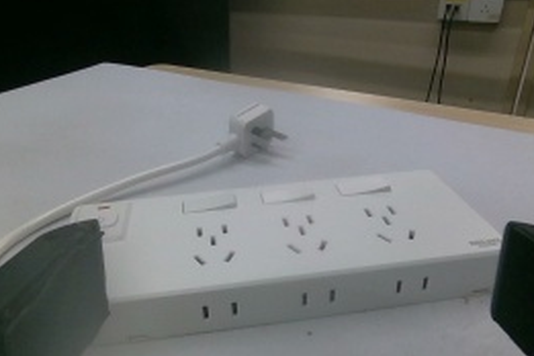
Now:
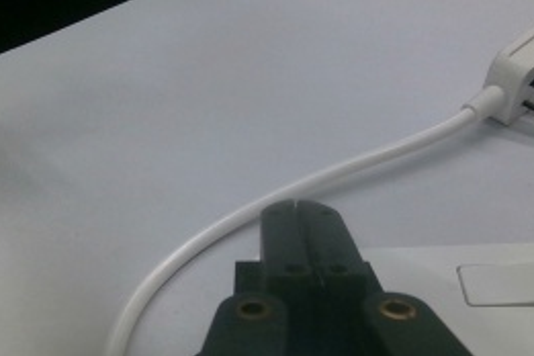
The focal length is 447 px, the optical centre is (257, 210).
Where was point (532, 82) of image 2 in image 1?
[252, 131]
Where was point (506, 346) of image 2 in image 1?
[194, 223]
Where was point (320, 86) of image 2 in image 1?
[141, 143]
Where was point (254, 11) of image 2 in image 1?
[103, 102]
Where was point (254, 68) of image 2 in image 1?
[97, 134]
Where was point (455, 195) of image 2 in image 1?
[208, 189]
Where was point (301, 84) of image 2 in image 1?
[129, 142]
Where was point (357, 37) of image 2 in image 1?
[171, 117]
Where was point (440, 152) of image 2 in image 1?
[206, 171]
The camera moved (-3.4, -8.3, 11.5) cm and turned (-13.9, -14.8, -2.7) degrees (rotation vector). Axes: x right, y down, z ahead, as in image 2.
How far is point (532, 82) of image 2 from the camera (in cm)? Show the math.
Match in image 1: (252, 131)
Lens distortion: small
With the camera's turn undone = (252, 131) rotated by (13.9, 14.8, 2.7) degrees = (382, 9)
Shift in x = 382 - 532 = -150 px
Pixels from centre = 382 - 257 = 125 px
Depth = (focal length · move right - pixels from centre · move ahead) / shift = (447 · (-3.4) - 125 · 11.5) / (-150) = (-1519.8 - 1437.5) / (-150) = -2957.3 / (-150) = 19.7 cm
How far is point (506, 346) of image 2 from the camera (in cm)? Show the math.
Match in image 1: (194, 223)
Lens distortion: small
With the camera's turn undone = (194, 223) rotated by (13.9, 14.8, 2.7) degrees = (313, 112)
Shift in y = 112 - 346 = -234 px
Pixels from centre = 112 - 210 = -98 px
Depth = (focal length · move down - pixels from centre · move ahead) / shift = (447 · (-8.3) - (-98) · 11.5) / (-234) = (-3710.1 - (-1127)) / (-234) = -2583.1 / (-234) = 11.0 cm
